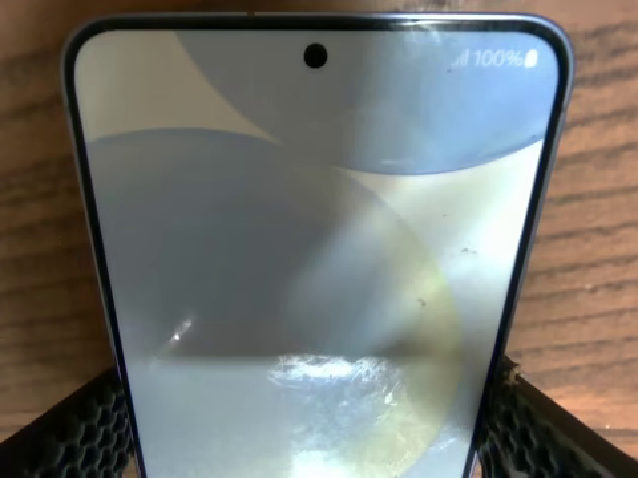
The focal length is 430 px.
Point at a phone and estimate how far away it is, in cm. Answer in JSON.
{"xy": [318, 148], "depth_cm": 6.5}
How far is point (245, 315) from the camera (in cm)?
7.8
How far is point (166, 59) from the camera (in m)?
0.060
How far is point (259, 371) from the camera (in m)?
0.085
